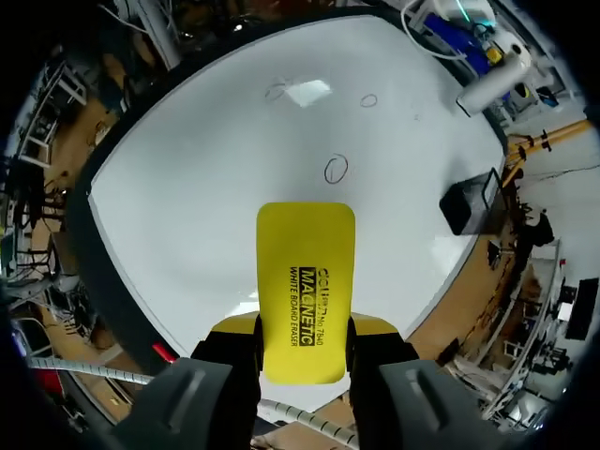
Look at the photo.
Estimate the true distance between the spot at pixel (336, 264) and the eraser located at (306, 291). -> 2.0 centimetres
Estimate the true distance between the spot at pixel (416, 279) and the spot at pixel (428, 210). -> 11.1 centimetres
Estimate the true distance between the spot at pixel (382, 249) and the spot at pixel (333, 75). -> 30.0 centimetres
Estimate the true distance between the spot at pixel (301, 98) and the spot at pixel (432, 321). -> 43.3 centimetres
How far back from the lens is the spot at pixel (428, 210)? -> 27.1 centimetres
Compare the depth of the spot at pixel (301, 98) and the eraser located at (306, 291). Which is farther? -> The spot at pixel (301, 98)
